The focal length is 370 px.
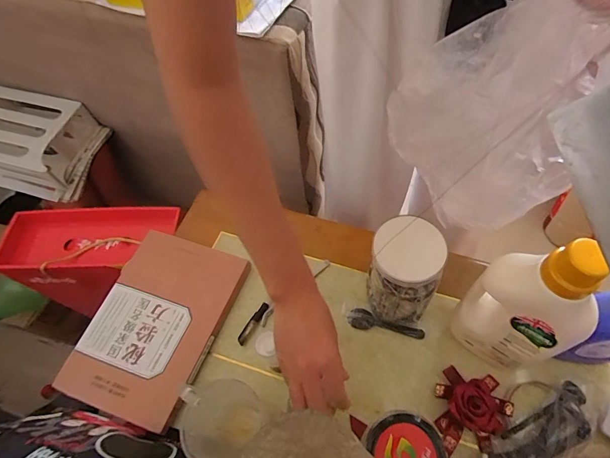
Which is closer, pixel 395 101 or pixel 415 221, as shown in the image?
pixel 395 101

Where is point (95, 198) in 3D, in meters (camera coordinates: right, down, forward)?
(-0.509, -0.076, 0.959)

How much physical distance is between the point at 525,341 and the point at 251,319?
0.34 m

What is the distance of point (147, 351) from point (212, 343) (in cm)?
8.2

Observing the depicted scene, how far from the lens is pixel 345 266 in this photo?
21.49 inches

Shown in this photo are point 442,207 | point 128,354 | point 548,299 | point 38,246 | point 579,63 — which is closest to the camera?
point 579,63

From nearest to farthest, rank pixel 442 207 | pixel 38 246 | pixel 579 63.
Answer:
pixel 579 63 < pixel 442 207 < pixel 38 246

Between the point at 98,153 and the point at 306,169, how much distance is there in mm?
506

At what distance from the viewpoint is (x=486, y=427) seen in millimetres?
393

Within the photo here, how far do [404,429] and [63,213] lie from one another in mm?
687

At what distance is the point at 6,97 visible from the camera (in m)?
0.90

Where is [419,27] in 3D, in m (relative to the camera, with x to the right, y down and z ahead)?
(0.119, -0.207, 0.369)

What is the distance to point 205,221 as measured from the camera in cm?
63.1

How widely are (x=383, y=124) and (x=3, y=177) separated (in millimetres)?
820

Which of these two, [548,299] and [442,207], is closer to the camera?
[548,299]

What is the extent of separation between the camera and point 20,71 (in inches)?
32.39

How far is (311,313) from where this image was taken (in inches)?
13.78

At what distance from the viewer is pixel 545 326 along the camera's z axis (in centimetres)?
32.5

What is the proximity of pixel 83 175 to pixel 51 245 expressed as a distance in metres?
0.22

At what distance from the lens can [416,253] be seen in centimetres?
40.3

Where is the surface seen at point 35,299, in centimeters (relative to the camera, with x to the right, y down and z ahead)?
(-57.9, 15.2, 86.1)

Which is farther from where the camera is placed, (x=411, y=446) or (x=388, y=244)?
(x=388, y=244)

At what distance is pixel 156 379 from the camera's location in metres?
0.48
